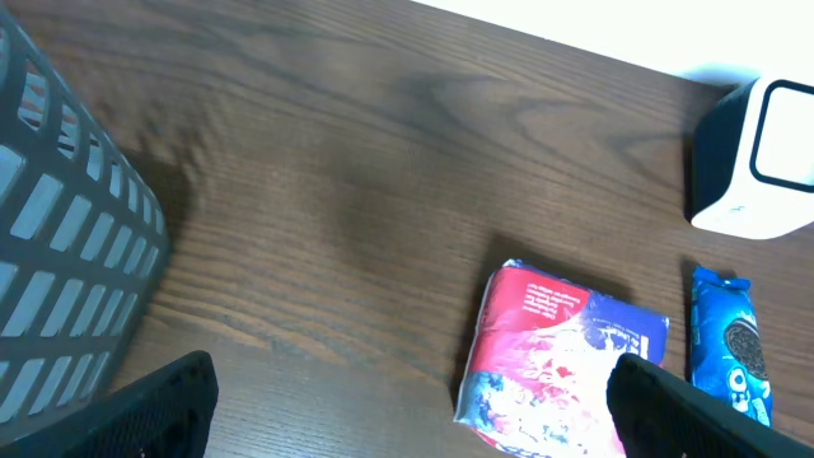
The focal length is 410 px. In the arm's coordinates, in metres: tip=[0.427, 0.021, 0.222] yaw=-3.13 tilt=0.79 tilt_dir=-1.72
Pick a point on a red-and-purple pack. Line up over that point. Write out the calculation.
Red-and-purple pack: pixel (557, 331)
Going straight down, the gripper lands at: (361, 369)
Error right in the picture ≈ 0.129 m
Error up in the picture ≈ 0.026 m
Picture right, in the arm's axes = (cos(yaw), sin(yaw)) = (cos(-3.13), sin(-3.13)) = (-1.000, -0.012)
Picture up, in the arm's axes = (-sin(yaw), cos(yaw)) = (0.012, -1.000)
Move = error right × picture right + error up × picture up = 0.129 × (-1.000, -0.012) + 0.026 × (0.012, -1.000) = (-0.129, -0.028) m
New position = tip + move = (0.427, 0.021) + (-0.129, -0.028) = (0.298, -0.007) m
Length of the move = √((-0.129)² + (-0.028)²) = 0.132 m
Lined up before the move (within 0.02 m)? 0.132 ≥ 0.02, so no
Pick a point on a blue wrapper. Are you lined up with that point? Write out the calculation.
Blue wrapper: pixel (730, 375)
Going straight down, the gripper lands at: (361, 369)
Error right in the picture ≈ 0.287 m
Error up in the picture ≈ -0.004 m
Picture right, in the arm's axes = (cos(yaw), sin(yaw)) = (cos(-3.13), sin(-3.13)) = (-1.000, -0.012)
Picture up, in the arm's axes = (-sin(yaw), cos(yaw)) = (0.012, -1.000)
Move = error right × picture right + error up × picture up = 0.287 × (-1.000, -0.012) + (-0.004) × (0.012, -1.000) = (-0.287, 0.001) m
New position = tip + move = (0.427, 0.021) + (-0.287, 0.001) = (0.140, 0.022) m
Length of the move = √((-0.287)² + 0.001²) = 0.287 m
Lined up (within 0.02 m)? 0.287 ≥ 0.02, so no
